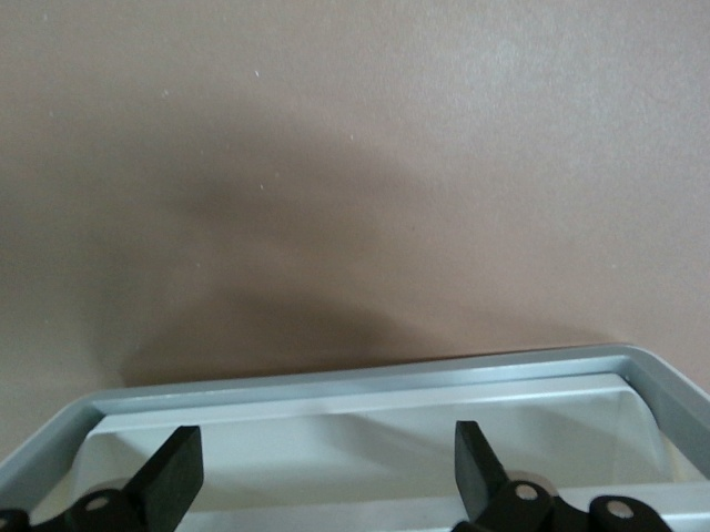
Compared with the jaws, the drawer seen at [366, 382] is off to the right.
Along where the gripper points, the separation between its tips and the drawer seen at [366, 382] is 33 mm.
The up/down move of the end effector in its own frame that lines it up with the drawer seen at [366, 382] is 8 mm up.
